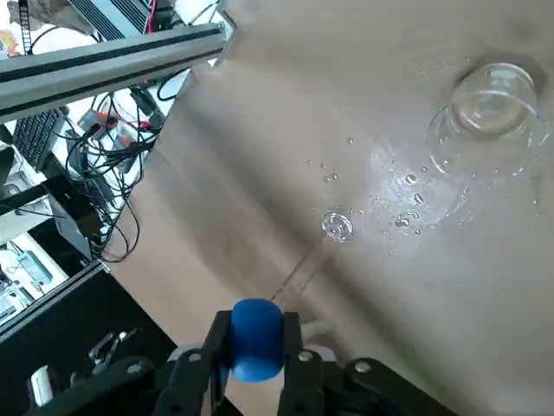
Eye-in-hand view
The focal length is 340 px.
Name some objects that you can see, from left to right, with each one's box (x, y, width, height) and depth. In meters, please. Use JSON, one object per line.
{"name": "black keyboard", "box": [13, 107, 55, 65], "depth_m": 1.063}
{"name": "black cable bundle", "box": [60, 93, 99, 170], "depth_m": 1.066}
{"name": "clear glass cup", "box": [427, 63, 123, 119], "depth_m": 0.399}

